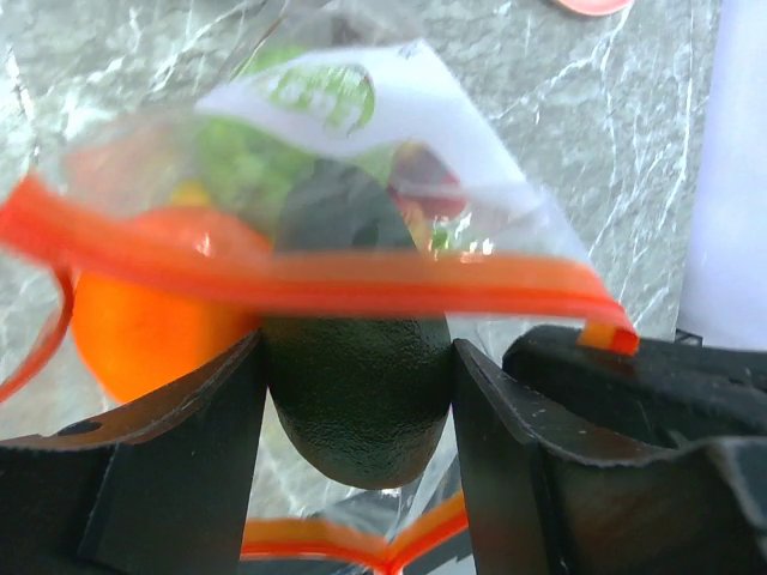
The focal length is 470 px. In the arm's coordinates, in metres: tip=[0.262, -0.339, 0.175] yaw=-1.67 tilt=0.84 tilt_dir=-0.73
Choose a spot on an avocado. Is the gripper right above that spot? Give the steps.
Avocado: pixel (361, 388)
Spot straight below the gripper: (363, 346)
Offset right in the image ~ -0.016 m
Offset up in the image ~ -0.001 m
Image right, in the arm's axes = (cos(yaw), sin(yaw)) = (cos(-1.67), sin(-1.67)) = (-0.099, -0.995)
Image up, in the arm's axes = (-sin(yaw), cos(yaw)) = (0.995, -0.099)
Move = offset right * image right + offset up * image up = -0.016 * (-0.099, -0.995) + (-0.001) * (0.995, -0.099) = (0.001, 0.016) m
New position = tip + move = (0.262, -0.339) + (0.001, 0.016) = (0.263, -0.323) m
Length of the move = sqrt(0.001**2 + 0.016**2) = 0.016 m
Lined up (within 0.02 m)? 0.016 < 0.02, so yes
